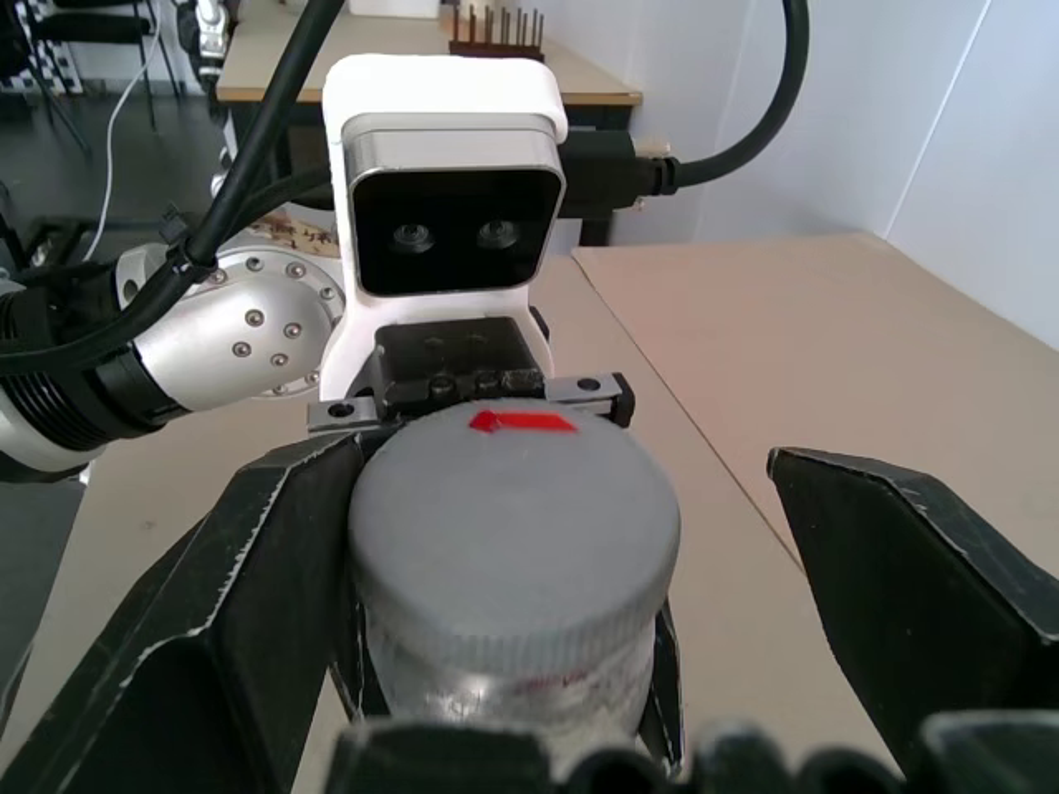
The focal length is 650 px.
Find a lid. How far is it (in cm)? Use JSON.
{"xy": [517, 521], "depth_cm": 8.8}
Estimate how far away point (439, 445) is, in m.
0.10
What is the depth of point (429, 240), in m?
0.13
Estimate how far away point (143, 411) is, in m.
0.22
